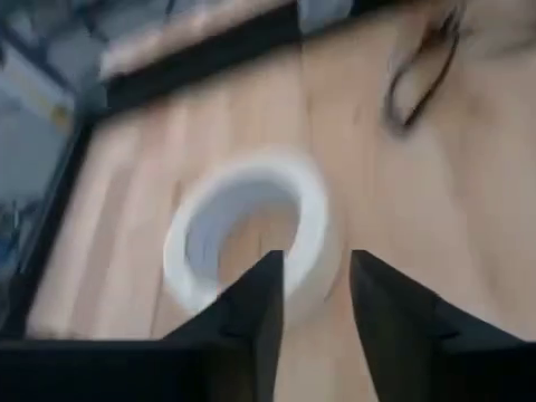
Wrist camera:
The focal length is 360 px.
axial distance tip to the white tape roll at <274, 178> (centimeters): 14.3
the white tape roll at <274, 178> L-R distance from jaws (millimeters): left: 22
